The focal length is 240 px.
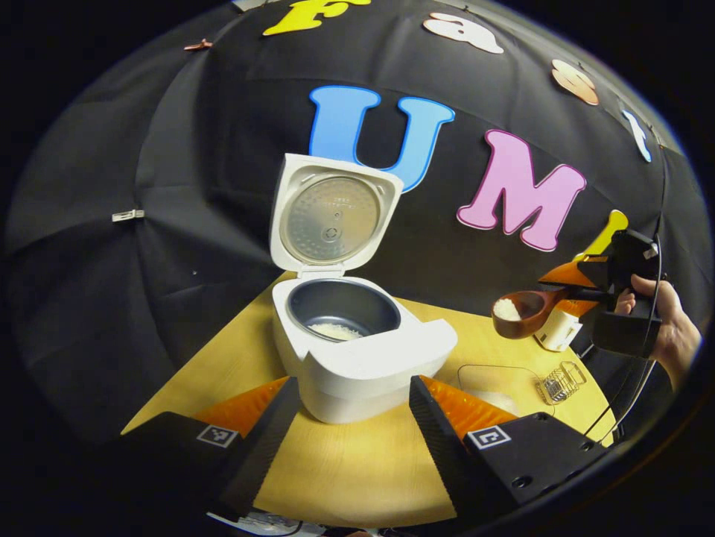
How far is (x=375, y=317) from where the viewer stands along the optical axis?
0.490m

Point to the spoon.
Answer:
(526, 309)

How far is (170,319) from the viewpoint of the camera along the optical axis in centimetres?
57.6

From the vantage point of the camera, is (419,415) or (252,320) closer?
(419,415)

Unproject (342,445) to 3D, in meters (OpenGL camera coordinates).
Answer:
(-0.021, -0.299, -0.263)

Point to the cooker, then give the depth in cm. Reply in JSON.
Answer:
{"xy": [357, 350], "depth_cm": 25.2}

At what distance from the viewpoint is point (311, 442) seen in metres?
0.257

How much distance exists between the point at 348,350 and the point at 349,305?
10.58 inches

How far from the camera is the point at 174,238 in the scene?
1.813 feet

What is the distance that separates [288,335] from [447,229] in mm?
488

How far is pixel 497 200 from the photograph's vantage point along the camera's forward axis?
513mm

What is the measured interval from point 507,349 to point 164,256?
3.605 feet

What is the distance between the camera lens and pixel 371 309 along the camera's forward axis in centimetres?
49.7

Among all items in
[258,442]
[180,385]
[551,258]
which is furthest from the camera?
[551,258]

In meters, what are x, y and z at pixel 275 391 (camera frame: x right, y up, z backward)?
(-0.048, -0.081, -0.116)

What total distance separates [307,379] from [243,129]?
659 mm

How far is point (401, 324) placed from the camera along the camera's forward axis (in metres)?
0.405

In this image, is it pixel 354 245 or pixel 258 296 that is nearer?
pixel 354 245

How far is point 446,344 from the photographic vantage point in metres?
0.300
